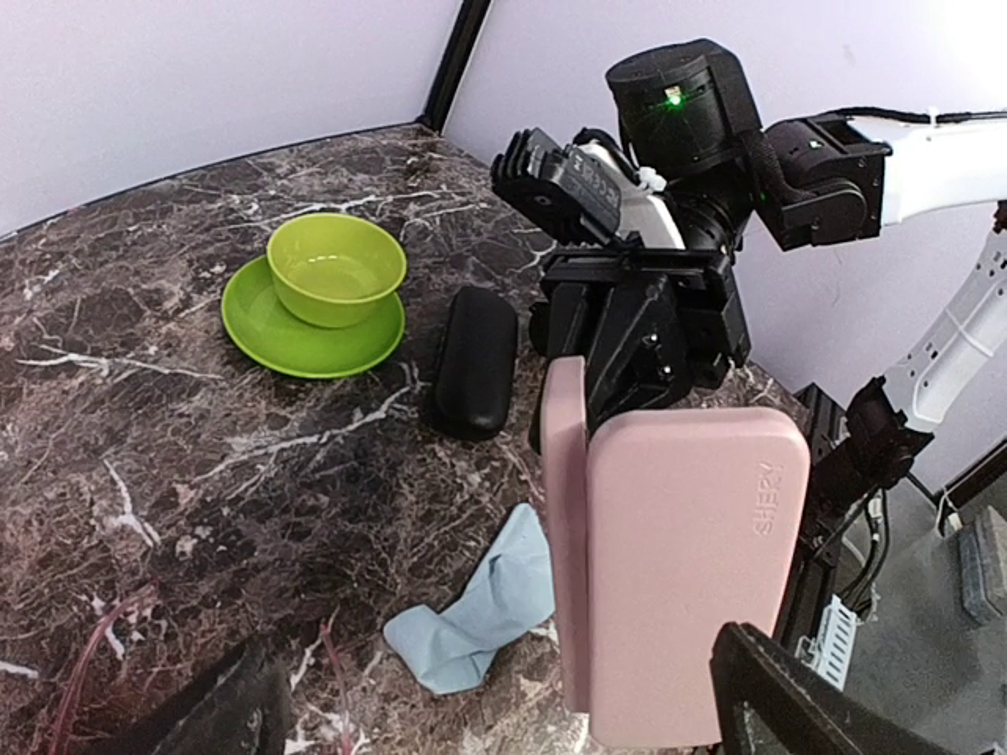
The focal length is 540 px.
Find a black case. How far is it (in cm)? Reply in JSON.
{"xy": [474, 381], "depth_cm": 40.1}
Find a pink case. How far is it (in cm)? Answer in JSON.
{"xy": [694, 488], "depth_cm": 14.8}
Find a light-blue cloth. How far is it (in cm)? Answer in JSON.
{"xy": [449, 645], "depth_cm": 28.4}
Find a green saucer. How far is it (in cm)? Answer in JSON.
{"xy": [285, 345], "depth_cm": 39.3}
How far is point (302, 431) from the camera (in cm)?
35.9
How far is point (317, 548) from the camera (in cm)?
30.8
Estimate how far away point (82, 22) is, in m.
0.31
